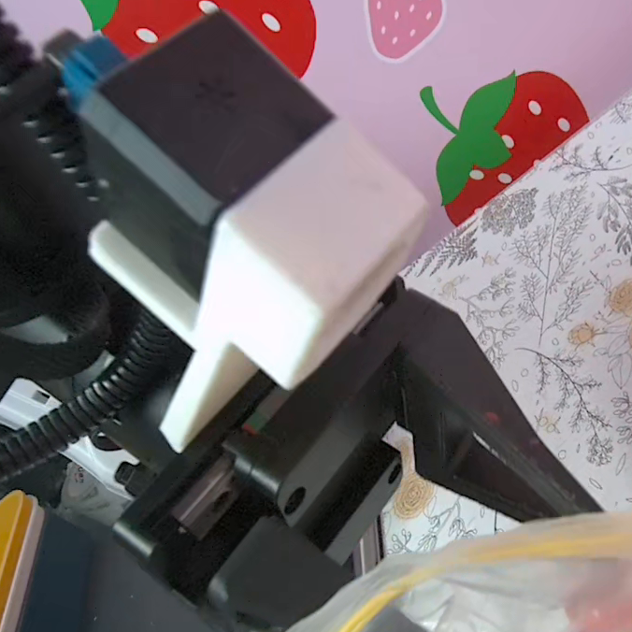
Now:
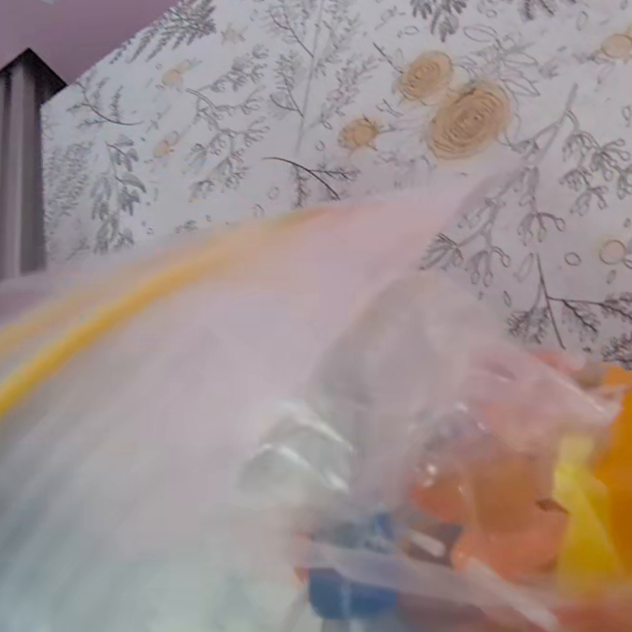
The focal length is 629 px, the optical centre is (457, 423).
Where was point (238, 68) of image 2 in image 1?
[495, 284]
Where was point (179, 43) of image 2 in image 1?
[452, 264]
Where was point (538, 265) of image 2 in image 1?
out of view
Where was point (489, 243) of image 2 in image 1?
out of view
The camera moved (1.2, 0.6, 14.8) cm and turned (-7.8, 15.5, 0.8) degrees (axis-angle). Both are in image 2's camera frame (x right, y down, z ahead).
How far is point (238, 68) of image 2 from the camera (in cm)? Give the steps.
Same point in image 1: (495, 284)
Lens distortion: small, but non-square pixels can throw off triangulation
Estimated depth: about 35.3 cm
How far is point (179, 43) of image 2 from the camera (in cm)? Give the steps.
Same point in image 1: (452, 264)
Lens distortion: small, but non-square pixels can throw off triangulation
Estimated depth: about 39.0 cm
